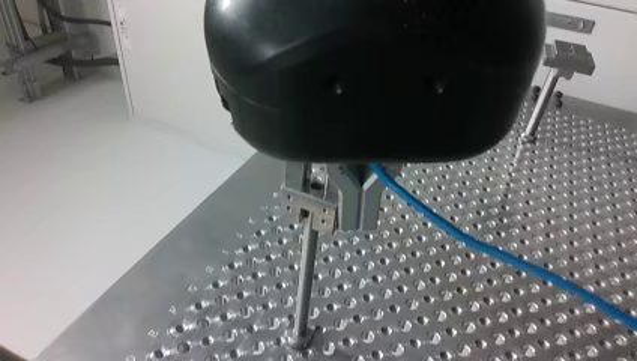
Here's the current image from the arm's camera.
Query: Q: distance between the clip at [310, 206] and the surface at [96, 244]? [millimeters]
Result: 1230 mm.
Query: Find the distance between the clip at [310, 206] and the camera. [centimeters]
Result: 21.8 cm.
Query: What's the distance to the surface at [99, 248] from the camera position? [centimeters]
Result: 126.0 cm.
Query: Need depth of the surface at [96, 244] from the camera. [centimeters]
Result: 127.1 cm.
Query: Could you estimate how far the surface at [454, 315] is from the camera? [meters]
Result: 0.325 m.
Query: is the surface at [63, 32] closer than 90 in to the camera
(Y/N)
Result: Y.
